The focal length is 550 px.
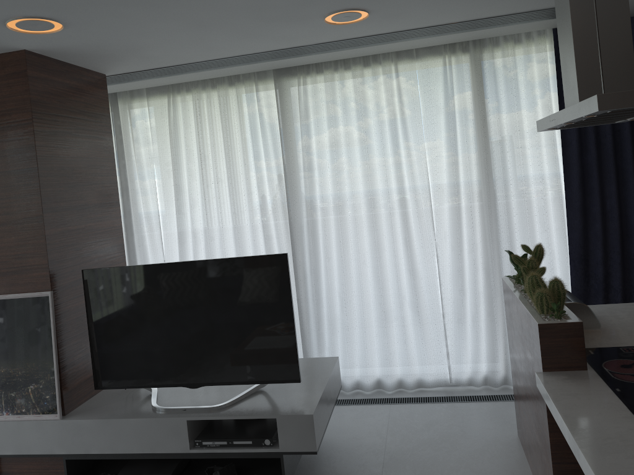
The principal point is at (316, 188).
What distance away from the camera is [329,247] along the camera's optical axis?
4251mm

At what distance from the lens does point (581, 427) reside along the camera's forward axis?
1.79m

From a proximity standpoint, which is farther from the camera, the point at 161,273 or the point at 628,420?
the point at 161,273

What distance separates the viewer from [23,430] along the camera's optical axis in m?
3.03

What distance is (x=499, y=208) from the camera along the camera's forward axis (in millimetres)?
4013

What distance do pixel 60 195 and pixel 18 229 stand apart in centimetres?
29

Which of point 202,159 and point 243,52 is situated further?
point 202,159

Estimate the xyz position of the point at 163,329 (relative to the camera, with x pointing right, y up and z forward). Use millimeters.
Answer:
(-867, -793, 3081)

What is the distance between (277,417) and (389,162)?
6.84 ft

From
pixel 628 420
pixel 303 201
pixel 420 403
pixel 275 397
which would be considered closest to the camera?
pixel 628 420

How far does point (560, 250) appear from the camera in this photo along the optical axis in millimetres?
3938

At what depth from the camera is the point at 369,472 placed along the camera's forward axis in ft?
10.1

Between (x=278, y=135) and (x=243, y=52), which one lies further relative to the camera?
(x=278, y=135)

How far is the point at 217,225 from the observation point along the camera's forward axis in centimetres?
446

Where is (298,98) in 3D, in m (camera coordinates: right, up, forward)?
(-0.15, 0.71, 4.28)

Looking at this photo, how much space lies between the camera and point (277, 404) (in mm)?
2890

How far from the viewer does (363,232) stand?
13.8 ft

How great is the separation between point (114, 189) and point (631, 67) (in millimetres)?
3141

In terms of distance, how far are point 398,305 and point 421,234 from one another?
0.57m

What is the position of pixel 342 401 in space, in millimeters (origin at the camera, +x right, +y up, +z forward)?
(187, -1592, 4084)

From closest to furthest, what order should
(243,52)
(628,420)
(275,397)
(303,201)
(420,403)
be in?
1. (628,420)
2. (275,397)
3. (243,52)
4. (420,403)
5. (303,201)

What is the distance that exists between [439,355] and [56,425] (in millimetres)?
2602

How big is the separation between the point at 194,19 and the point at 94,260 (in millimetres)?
1660
